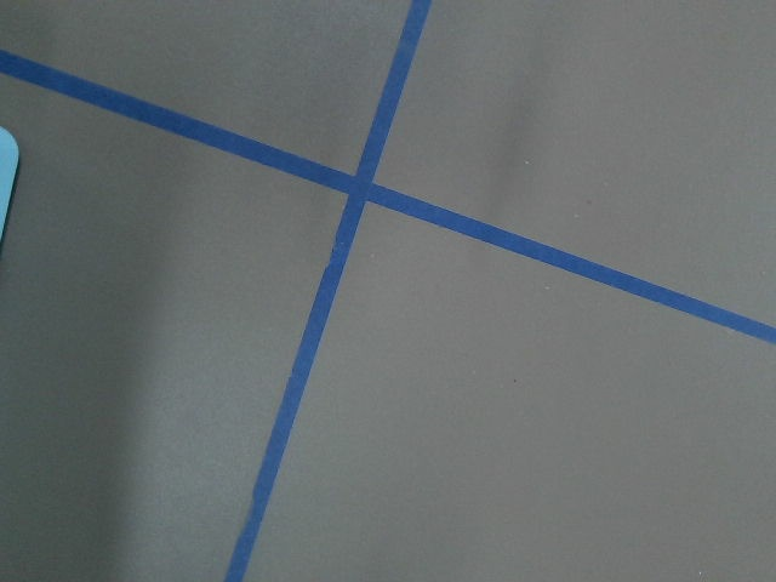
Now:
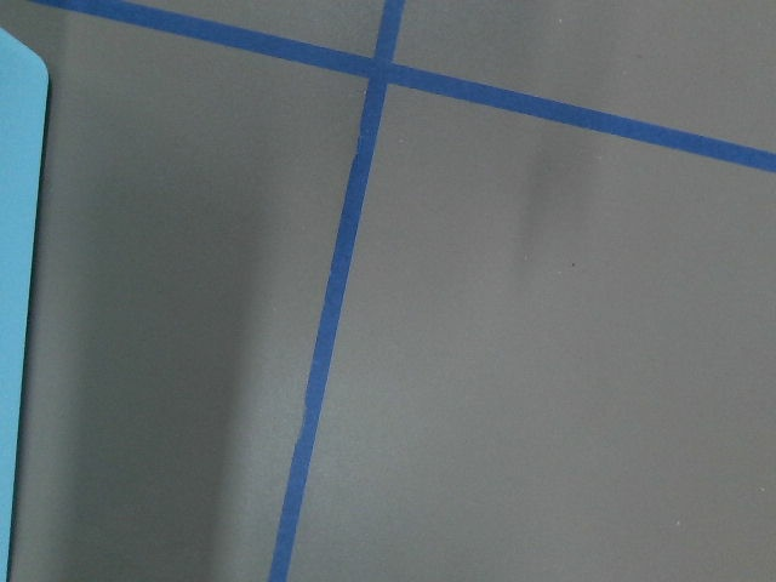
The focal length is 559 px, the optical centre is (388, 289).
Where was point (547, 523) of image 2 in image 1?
out of view
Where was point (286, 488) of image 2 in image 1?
out of view
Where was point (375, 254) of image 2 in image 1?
[335, 359]
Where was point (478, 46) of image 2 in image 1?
[453, 177]
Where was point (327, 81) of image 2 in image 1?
[309, 193]
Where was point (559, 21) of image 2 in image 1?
[526, 163]
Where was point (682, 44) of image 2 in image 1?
[625, 196]
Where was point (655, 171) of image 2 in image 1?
[591, 303]
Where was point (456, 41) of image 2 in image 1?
[434, 170]
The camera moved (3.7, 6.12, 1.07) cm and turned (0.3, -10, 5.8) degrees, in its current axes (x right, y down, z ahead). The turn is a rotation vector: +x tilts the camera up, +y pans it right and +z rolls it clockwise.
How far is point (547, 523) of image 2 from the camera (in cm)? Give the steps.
Same point in image 1: out of view, so can't triangulate
Depth by eye ≈ 33.5 cm
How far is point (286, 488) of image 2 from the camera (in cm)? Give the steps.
Same point in image 1: out of view, so can't triangulate
Depth by eye ≈ 32.0 cm
